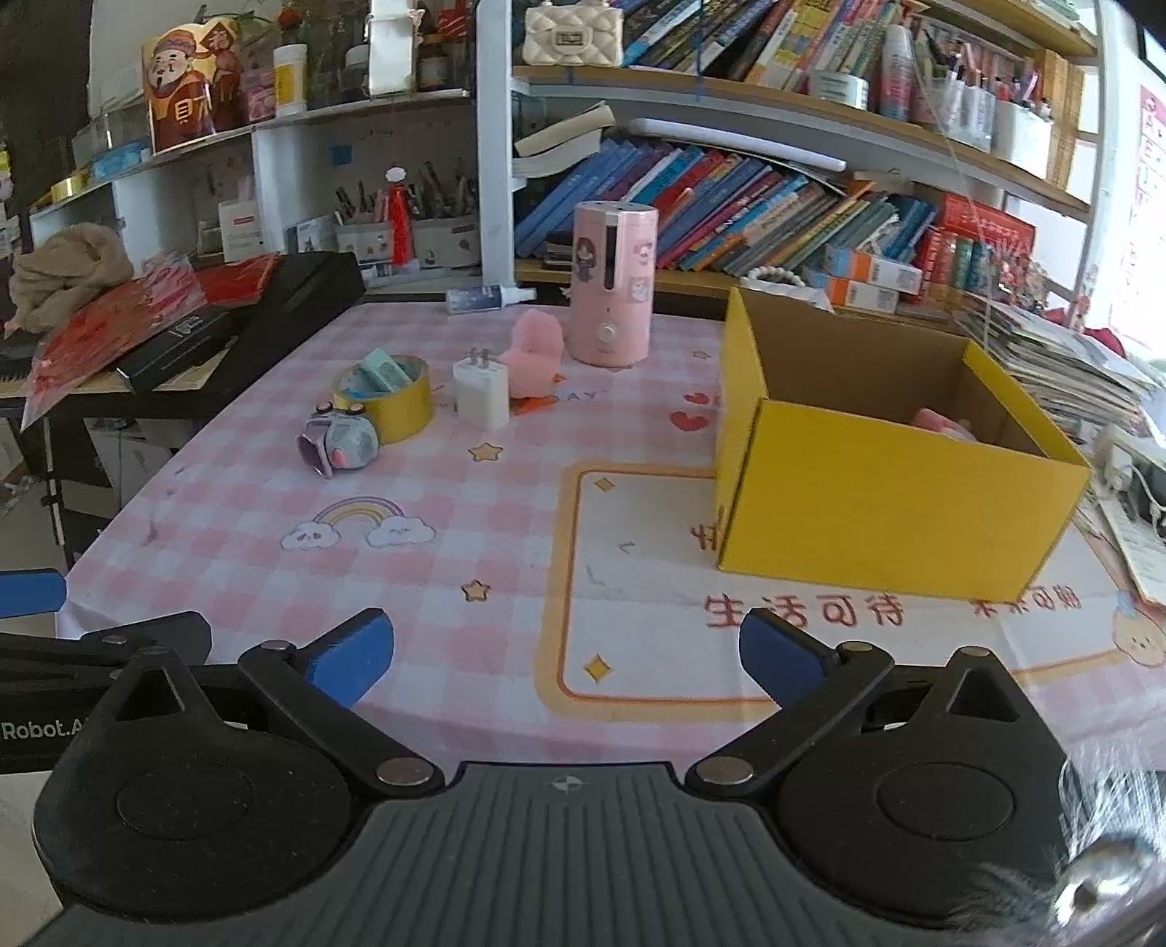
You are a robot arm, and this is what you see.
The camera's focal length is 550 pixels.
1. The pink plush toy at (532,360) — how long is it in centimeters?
7.7
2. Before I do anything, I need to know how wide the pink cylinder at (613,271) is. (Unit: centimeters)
8.1
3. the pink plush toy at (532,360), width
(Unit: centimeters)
4.6
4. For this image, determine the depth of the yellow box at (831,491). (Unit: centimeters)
27.0
